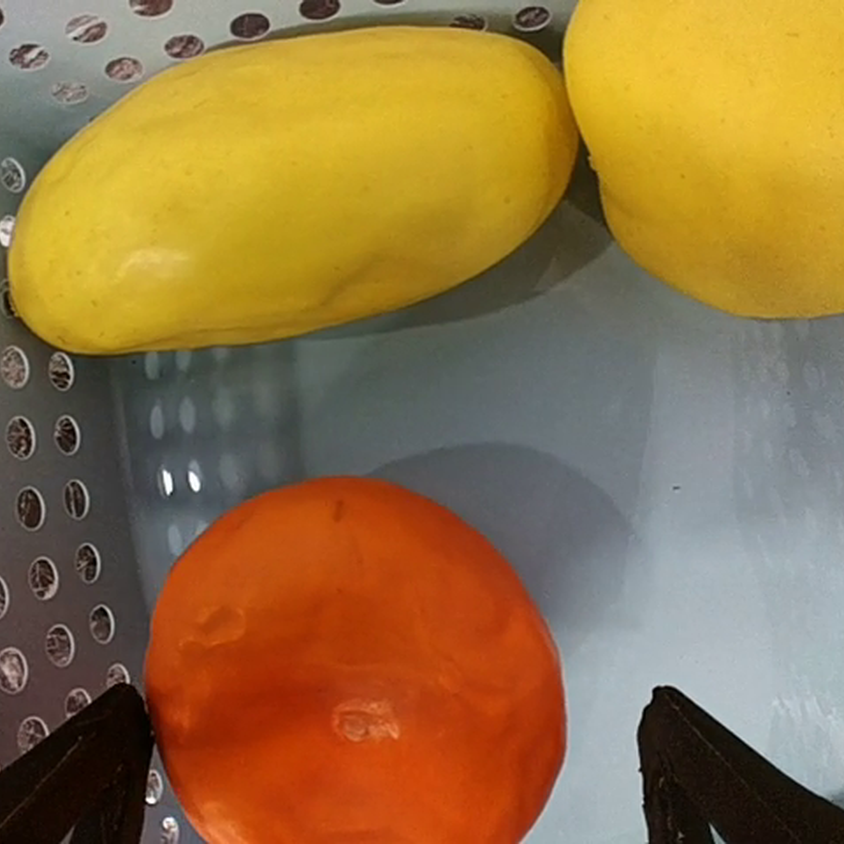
<question>To get the tool pointing straight at the food @ x=352, y=676, which way do I go and by how much?</question>
<answer>left 0.6 cm; up 2.0 cm</answer>
<question>I want to know how far the food @ x=352, y=676 is from the camera.</question>
<answer>8.1 cm</answer>
